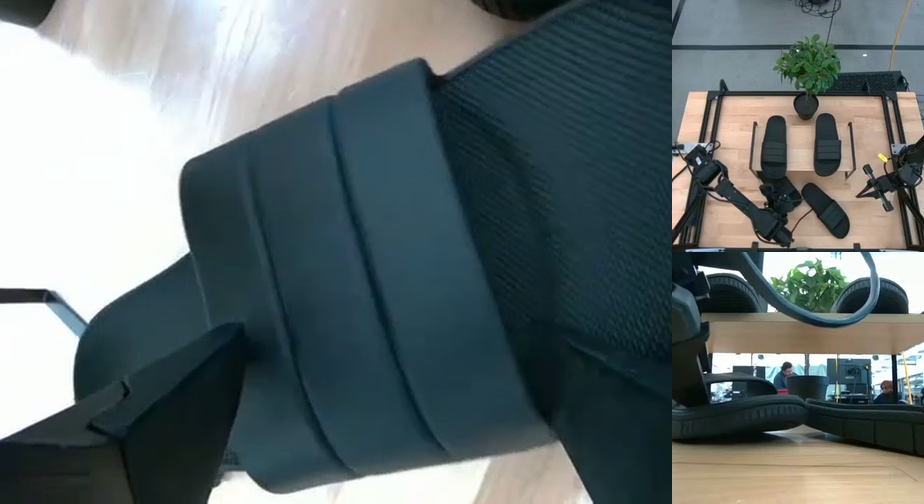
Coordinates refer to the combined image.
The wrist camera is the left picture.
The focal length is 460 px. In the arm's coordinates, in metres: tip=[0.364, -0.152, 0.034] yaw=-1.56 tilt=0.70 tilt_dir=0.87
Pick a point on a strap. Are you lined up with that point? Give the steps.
Strap: at (238, 303)
Where the gripper would land if lowered straight down: (382, 335)
Offset right in the image ≈ -0.033 m
Offset up in the image ≈ 0.008 m
Image right, in the arm's axes = (cos(yaw), sin(yaw)) = (cos(-1.56), sin(-1.56)) = (0.011, -1.000)
Image up, in the arm's axes = (-sin(yaw), cos(yaw)) = (1.000, 0.011)
Move = offset right · image right + offset up · image up = -0.033 · (0.011, -1.000) + 0.008 · (1.000, 0.011) = (0.008, 0.033) m
New position = tip + move = (0.364, -0.152) + (0.008, 0.033) = (0.372, -0.119) m
Length of the move = √(0.008² + 0.033²) = 0.034 m
Lined up (within 0.02 m)? 0.034 ≥ 0.02, so no
